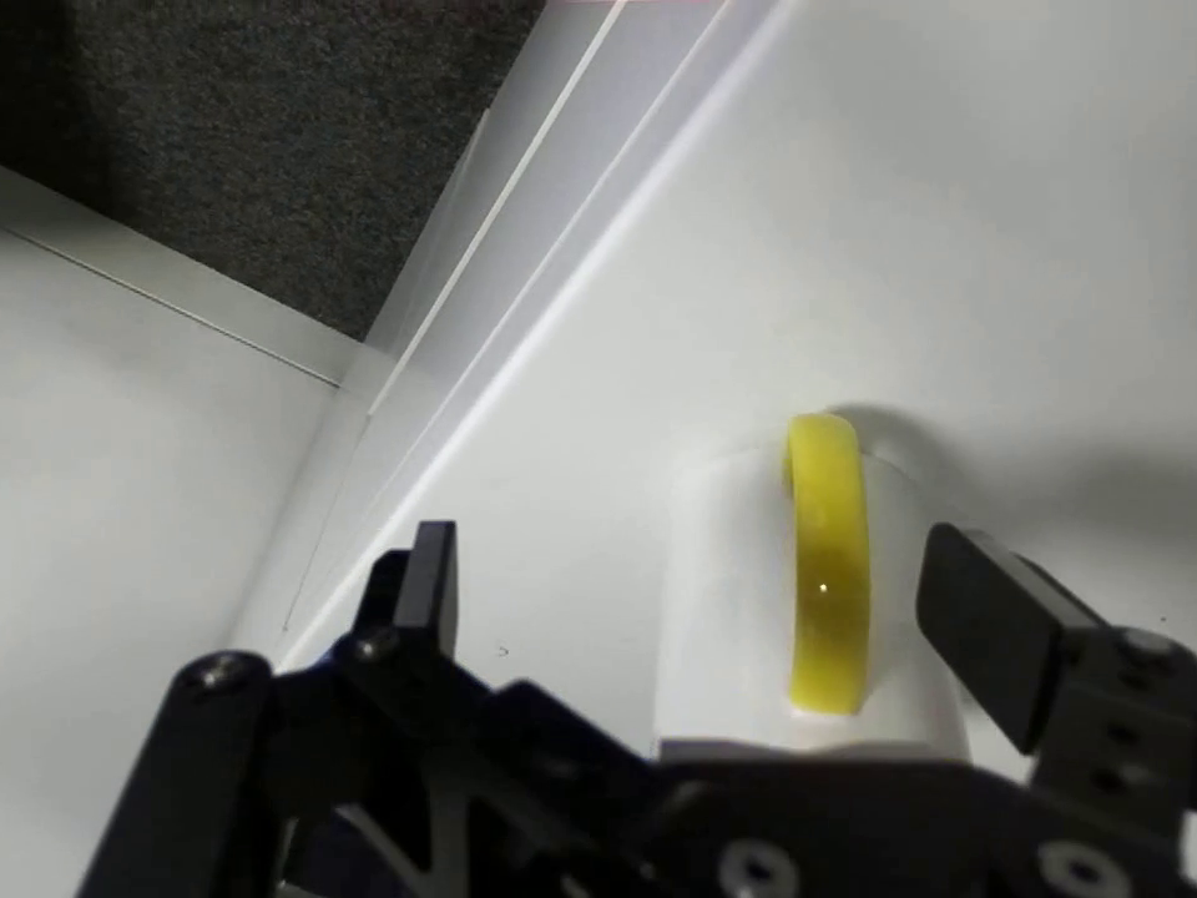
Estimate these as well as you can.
- The handle at (829, 568), length end to end?
- I'd put the handle at (829, 568) at 7.3 centimetres.
- Give your best guess for how wide the handle at (829, 568) is.
- Roughly 1.5 centimetres.
